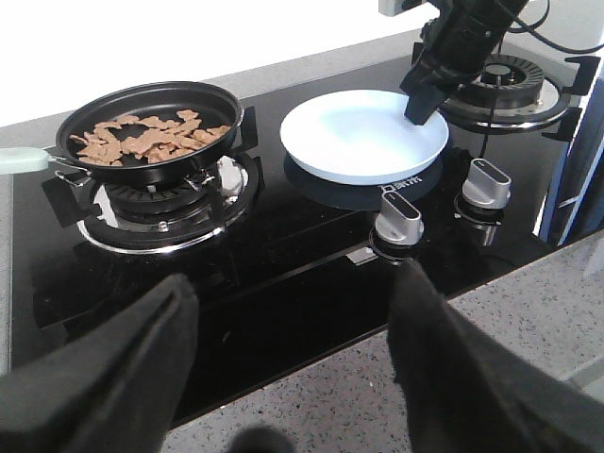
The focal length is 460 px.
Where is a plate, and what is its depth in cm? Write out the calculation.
Pixel: (349, 137)
Endpoints: (280, 137), (447, 137)
Span in pixels = 447 − 280 = 167 px
True span ≈ 18.0 cm
Distance = focal length × true span ÷ span in pixels = 460 × 18.0 ÷ 167 = 49.6 cm
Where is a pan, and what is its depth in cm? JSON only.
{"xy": [162, 99], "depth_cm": 49.7}
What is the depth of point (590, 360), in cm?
31.6
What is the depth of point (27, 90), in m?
0.624
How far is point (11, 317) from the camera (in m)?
0.373
